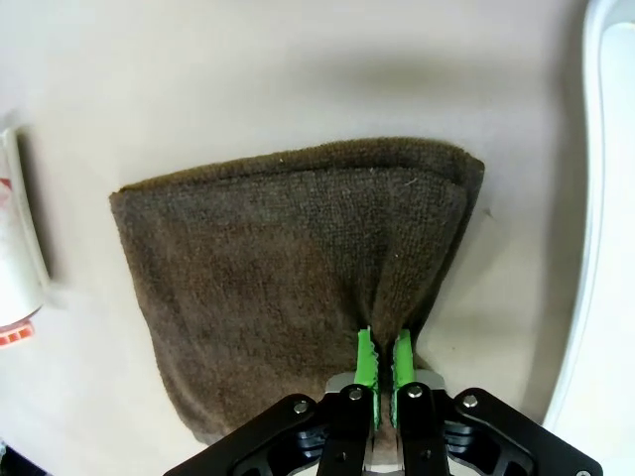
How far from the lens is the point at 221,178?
14.2 centimetres

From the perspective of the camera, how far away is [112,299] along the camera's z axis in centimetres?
18.9

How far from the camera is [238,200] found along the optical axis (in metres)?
0.138

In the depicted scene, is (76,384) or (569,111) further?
(76,384)

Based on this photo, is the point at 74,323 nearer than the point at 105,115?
No

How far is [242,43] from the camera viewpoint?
5.01 inches

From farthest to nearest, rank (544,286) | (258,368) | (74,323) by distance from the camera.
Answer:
(74,323) > (258,368) > (544,286)

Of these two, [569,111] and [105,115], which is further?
[105,115]

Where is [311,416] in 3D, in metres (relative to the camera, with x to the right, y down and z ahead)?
(0.000, 0.046, 0.091)

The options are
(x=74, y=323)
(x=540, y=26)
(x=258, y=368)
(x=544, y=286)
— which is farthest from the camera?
(x=74, y=323)

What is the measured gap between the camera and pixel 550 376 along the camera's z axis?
143 mm

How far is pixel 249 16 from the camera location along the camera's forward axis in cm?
12.3

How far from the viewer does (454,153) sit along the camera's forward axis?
11.9 cm

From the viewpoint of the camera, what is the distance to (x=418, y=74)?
118mm

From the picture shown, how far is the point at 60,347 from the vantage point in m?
0.225

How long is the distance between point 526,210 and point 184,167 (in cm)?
14.4

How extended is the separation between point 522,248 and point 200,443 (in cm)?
22.7

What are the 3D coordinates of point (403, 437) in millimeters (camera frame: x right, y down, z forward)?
(23, 47, 79)

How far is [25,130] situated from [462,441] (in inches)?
10.59

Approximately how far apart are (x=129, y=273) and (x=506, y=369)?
0.648ft

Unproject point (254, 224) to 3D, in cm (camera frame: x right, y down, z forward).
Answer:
(-2.3, -0.9, 14.0)

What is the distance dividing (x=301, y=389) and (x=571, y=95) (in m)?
0.173

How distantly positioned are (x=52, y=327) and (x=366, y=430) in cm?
25.0
